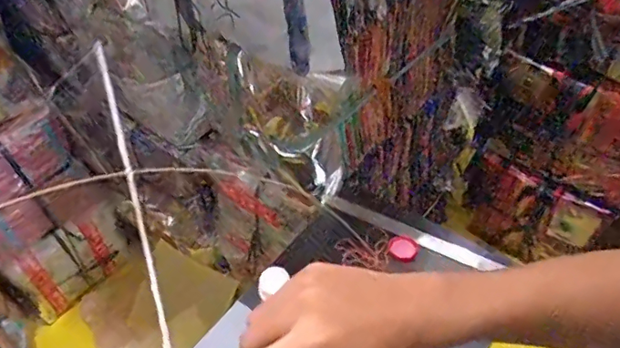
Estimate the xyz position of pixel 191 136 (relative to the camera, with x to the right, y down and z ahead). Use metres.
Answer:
(-0.291, -0.093, 1.247)

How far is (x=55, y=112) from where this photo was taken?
145.5cm

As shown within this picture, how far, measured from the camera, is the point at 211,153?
1258 mm

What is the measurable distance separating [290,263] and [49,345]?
3.437ft

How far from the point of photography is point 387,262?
0.952 metres

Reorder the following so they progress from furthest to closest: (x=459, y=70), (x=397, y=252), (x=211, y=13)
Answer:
(x=459, y=70)
(x=397, y=252)
(x=211, y=13)

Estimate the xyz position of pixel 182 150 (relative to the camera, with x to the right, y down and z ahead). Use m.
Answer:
(-0.321, -0.059, 1.280)

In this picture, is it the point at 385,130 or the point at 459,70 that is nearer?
the point at 385,130

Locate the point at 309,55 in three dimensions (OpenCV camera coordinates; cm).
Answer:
(-0.1, -19.3, 82.2)

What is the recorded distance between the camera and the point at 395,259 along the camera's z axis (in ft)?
3.169

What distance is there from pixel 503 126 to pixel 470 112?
11.3 cm

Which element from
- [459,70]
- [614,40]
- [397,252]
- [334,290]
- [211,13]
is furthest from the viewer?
[459,70]

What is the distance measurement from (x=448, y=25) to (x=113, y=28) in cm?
78.8

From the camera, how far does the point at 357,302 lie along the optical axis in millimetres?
329

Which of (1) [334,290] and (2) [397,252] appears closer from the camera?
(1) [334,290]

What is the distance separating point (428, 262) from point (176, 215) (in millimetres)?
842

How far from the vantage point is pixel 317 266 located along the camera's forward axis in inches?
13.64

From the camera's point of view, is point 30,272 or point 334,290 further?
point 30,272

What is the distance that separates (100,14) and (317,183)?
1.991 feet

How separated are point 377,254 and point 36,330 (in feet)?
4.233

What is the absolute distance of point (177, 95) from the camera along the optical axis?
1.192 m

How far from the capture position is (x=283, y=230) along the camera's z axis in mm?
1181

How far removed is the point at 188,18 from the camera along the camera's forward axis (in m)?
0.921
